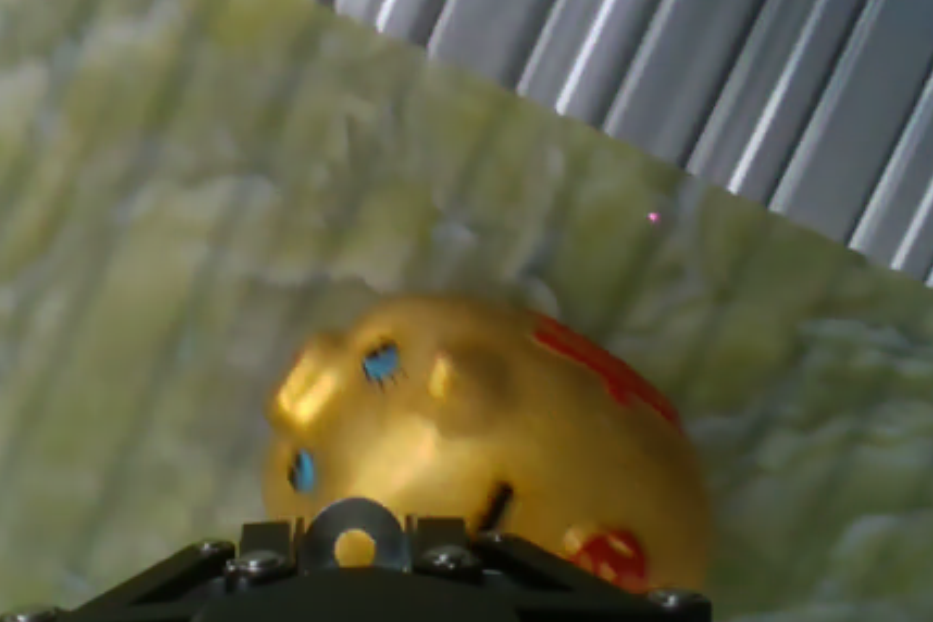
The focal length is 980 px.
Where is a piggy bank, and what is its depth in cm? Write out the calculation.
Pixel: (455, 412)
Opposite edges: (278, 388), (698, 475)
Apparent size = sqrt((698 - 278)**2 + (475 - 388)**2) = 429 px
Physical size ~ 13.6 cm
Depth = focal length * physical size / apparent size = 980 * 13.6 / 429 = 31.1 cm
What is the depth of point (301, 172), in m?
0.382
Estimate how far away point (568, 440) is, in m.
0.290
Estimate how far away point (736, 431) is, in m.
0.412
